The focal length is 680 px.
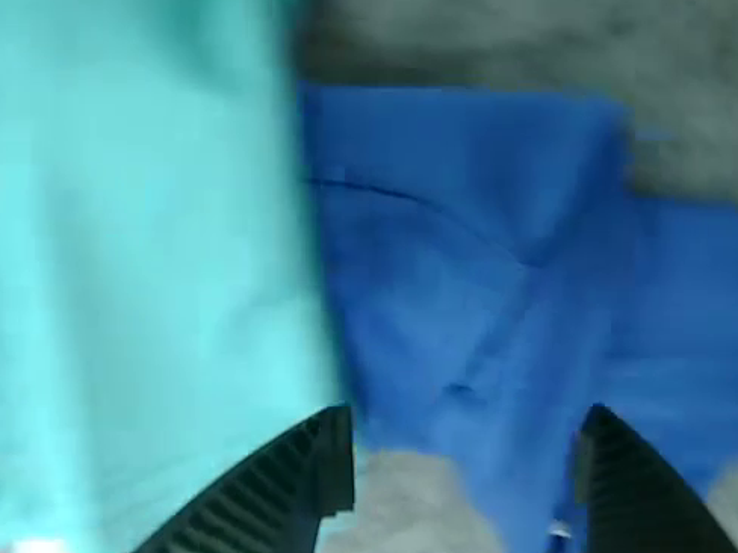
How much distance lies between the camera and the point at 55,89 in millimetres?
127

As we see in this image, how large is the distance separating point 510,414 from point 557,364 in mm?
16

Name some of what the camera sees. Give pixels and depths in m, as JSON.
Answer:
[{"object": "blue shirt", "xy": [516, 295], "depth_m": 0.146}, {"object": "teal shirt", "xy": [89, 251], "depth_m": 0.132}]

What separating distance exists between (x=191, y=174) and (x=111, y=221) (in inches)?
0.70

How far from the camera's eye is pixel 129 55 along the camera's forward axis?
12.7 centimetres

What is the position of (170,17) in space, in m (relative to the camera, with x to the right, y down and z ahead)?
(-0.037, -0.049, 0.133)

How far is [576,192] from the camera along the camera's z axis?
0.143 meters

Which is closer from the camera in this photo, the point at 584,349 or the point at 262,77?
the point at 262,77

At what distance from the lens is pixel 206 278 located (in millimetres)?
137

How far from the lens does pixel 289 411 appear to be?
0.491 feet

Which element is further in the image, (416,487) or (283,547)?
(416,487)

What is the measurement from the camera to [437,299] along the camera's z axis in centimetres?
14.8

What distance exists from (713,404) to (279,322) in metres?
0.105

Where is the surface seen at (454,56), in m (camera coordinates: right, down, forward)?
(0.020, -0.052, 0.163)

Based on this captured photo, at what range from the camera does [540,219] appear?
142 mm

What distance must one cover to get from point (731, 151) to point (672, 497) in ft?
0.324

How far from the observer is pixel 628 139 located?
0.164 metres

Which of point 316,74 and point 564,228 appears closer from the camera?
point 564,228
